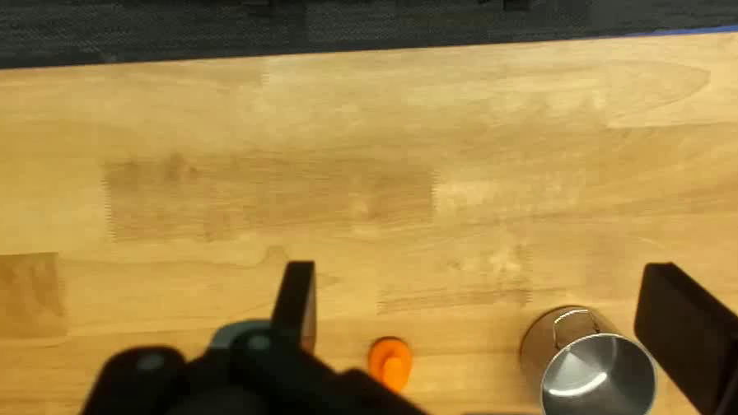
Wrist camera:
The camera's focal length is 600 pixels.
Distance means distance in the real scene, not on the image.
(1) Estimate the distance that separates the point at (96, 169) and the point at (467, 108). Round it. Answer in a sentence.
Solution: Measured point to point, the point at (96, 169) and the point at (467, 108) are 0.31m apart.
(2) does the point at (488, 114) exceed 0.3m in distance from the camera
Return a boolean.
Solution: true
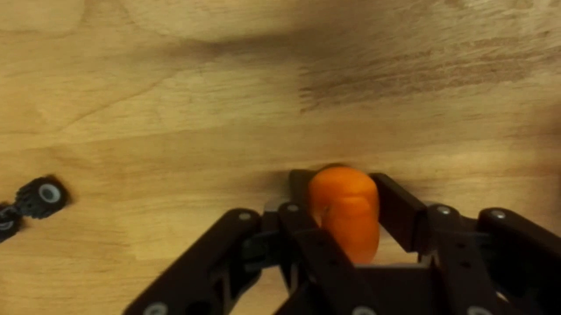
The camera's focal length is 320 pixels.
(3) Estimate the distance that separates the point at (537, 172) and the point at (268, 177). Round it. Answer in a sentence.
Solution: Measured point to point, the point at (537, 172) and the point at (268, 177) are 0.13m apart.
(4) does the point at (459, 235) exceed 0.044m in distance from the camera
Return a boolean.
Solution: true
